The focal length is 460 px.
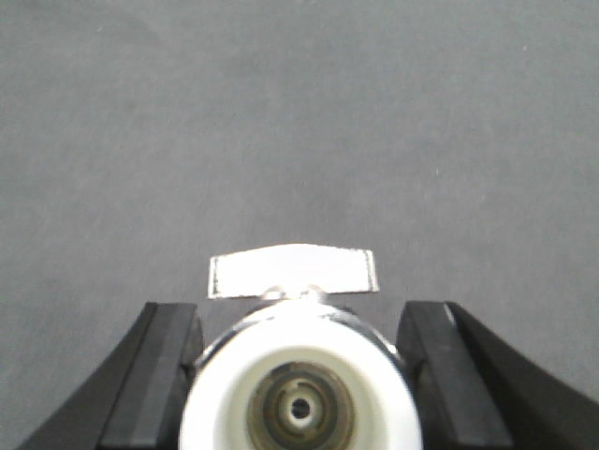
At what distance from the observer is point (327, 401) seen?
103 mm

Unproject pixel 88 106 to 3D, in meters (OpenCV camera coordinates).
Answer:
(-0.237, -0.116, 0.525)

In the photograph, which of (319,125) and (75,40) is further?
(75,40)

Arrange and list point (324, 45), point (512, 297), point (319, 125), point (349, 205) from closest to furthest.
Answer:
point (512, 297) → point (349, 205) → point (319, 125) → point (324, 45)

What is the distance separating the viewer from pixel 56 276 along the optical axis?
15.87 inches

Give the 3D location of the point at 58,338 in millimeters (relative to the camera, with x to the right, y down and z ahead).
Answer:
(-192, 103, 373)

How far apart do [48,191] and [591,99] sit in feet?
1.929

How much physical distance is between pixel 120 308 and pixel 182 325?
12.51 inches

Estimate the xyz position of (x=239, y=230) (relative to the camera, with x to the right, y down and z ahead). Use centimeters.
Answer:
(-5.6, 1.9, 43.5)

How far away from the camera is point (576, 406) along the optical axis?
0.233 feet

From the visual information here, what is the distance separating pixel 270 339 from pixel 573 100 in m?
0.556

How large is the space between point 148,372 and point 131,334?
14 millimetres

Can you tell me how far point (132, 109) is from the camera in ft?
1.717

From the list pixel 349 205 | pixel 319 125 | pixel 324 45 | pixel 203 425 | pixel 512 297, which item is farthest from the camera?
pixel 324 45

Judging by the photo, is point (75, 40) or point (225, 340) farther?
point (75, 40)

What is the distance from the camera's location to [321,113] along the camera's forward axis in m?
0.522

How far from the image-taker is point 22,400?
347 millimetres

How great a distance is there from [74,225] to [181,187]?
0.335 ft

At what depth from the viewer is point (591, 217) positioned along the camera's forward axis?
43.7cm

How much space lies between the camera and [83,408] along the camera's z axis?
7.6 cm

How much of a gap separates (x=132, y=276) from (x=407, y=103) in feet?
1.137

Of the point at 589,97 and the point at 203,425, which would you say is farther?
the point at 589,97

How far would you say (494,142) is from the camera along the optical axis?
493 mm
